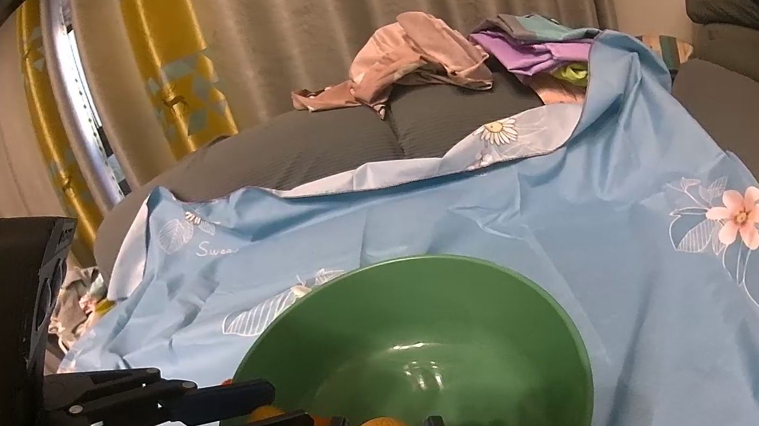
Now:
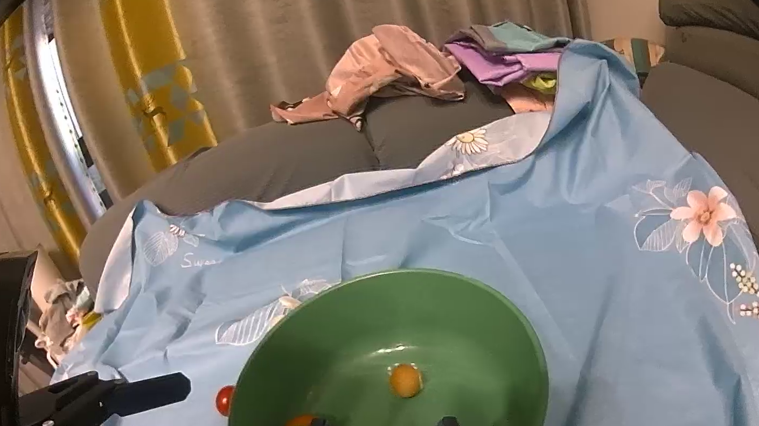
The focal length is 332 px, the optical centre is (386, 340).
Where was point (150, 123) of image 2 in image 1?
[170, 113]
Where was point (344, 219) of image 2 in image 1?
[367, 209]
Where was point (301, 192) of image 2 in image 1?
[321, 180]
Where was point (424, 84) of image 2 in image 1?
[450, 71]
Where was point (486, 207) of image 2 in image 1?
[516, 199]
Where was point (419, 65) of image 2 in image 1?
[445, 52]
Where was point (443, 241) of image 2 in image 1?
[471, 232]
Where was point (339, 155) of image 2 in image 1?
[362, 143]
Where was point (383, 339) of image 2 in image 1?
[402, 333]
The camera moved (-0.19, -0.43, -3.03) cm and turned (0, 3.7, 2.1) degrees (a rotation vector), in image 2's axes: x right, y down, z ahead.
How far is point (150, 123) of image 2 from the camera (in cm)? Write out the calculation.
Same point in image 1: (170, 113)
Lens distortion: too large to triangulate
Depth by eye: about 66.4 cm
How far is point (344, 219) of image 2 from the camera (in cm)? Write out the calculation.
Same point in image 1: (367, 209)
Lens distortion: too large to triangulate
Depth by eye: about 53.1 cm
